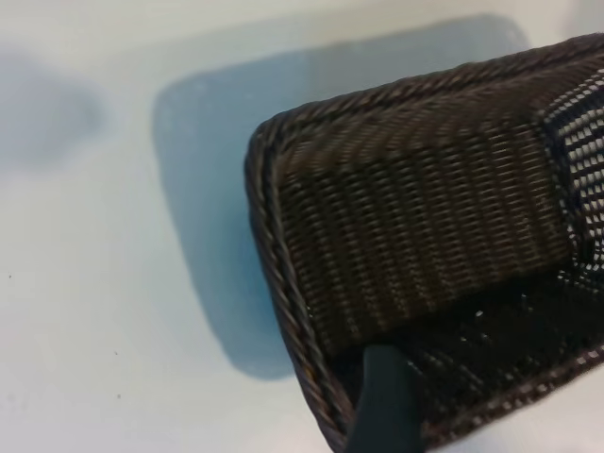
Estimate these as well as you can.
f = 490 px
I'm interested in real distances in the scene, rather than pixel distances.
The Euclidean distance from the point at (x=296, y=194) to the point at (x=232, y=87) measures 9.4 centimetres.
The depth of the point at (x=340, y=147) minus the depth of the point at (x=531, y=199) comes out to -9.4 centimetres.
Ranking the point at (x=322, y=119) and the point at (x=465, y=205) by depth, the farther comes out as the point at (x=465, y=205).
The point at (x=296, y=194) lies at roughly 36.5 centimetres from the camera.
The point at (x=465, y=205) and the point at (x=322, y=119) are 19.1 centimetres apart.
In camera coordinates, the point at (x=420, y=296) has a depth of 39.3 centimetres.
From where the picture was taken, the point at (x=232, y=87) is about 36.8 centimetres away.
